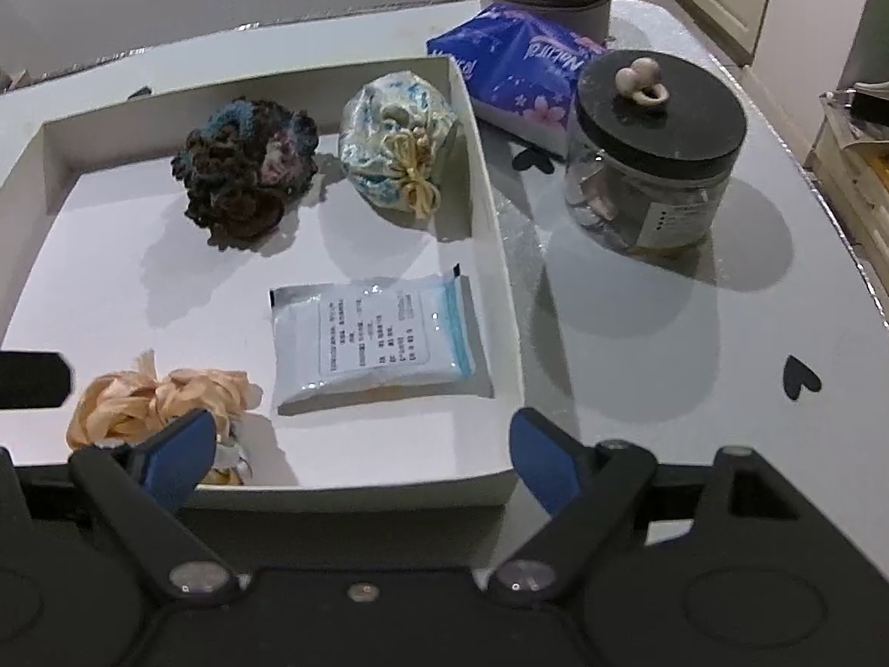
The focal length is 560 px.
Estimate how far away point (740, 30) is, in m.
1.530
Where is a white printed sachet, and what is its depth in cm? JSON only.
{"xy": [375, 339], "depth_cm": 26.6}
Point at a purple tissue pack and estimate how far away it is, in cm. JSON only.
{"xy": [521, 69], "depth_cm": 32.8}
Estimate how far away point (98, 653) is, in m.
0.040
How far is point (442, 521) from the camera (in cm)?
21.8
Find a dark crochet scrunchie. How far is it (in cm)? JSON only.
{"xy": [247, 178], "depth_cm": 30.7}
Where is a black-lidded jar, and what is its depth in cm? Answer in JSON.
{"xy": [653, 155], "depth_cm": 23.5}
